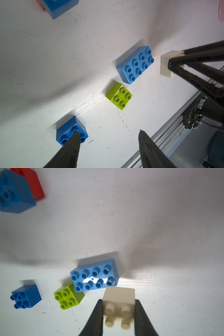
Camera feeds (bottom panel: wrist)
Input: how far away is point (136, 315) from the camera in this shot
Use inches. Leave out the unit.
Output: 3.0
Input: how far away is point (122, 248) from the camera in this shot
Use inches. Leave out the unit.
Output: 5.3
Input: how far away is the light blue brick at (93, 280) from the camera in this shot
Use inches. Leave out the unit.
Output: 5.3
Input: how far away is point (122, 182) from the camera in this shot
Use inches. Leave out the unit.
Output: 4.5
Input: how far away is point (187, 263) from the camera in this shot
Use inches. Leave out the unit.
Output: 4.8
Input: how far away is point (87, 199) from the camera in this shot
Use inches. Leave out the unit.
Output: 5.0
